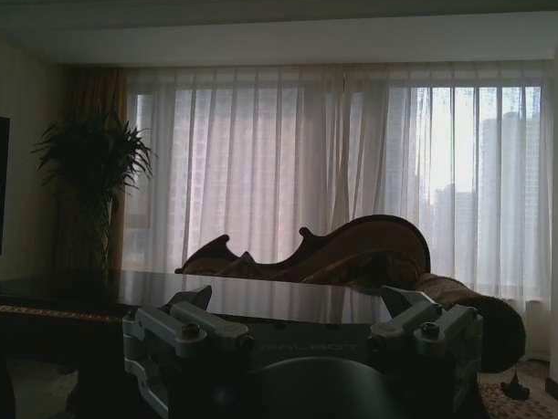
Given 20 ft, is the spot at pixel 367,159 nearer the camera than that? Reply YES or NO.
YES.
Give me the range from the camera to the spot at pixel 536,61. Measure in feet. No need to be exact. Answer in a sentence.
In this image, the depth of the spot at pixel 536,61 is roughly 9 ft.
Please tell me the depth of the spot at pixel 259,152 as seen from the camera. Measure in feet. No need to be exact. Answer in a sentence.
The spot at pixel 259,152 has a depth from the camera of 10 ft.
From the camera, how far is the spot at pixel 333,51 (feet)? No need to be exact. Answer in a sentence.
The distance from the camera to the spot at pixel 333,51 is 8 ft.
What's the 3D distance the spot at pixel 444,18 to the spot at pixel 536,61 (feet)? No need to be exact. Answer in a sentence.
The spot at pixel 444,18 and the spot at pixel 536,61 sit about 4 ft from each other.
So how far away from us is the spot at pixel 445,256 in this picture (feet)? No need to be exact. Answer in a sentence.
The camera sees the spot at pixel 445,256 at a depth of 9 ft.
Check whether the distance from the camera to the spot at pixel 444,18 exceeds 4 ft. Reply YES or NO.
YES.
what's the real distance the spot at pixel 445,256 to the spot at pixel 333,51
Measure in feet. No need to be exact. Answer in a sentence.
The vector from the spot at pixel 445,256 to the spot at pixel 333,51 has a length of 6 ft.
